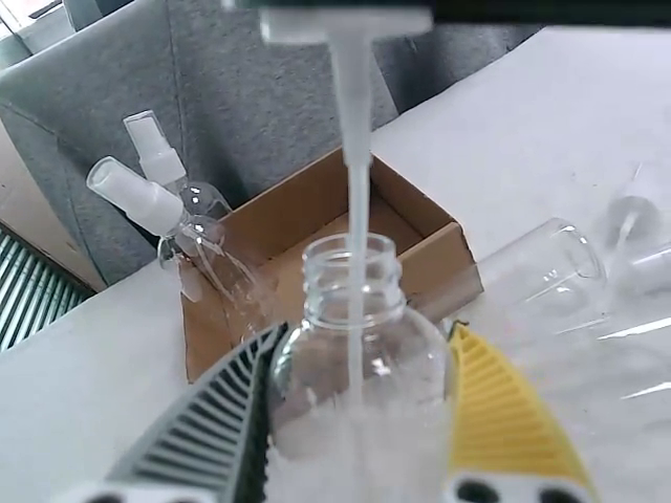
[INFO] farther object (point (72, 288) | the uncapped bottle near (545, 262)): Point (72, 288).
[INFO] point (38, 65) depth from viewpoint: 409 mm.
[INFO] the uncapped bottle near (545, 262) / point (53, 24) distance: 2095 mm.
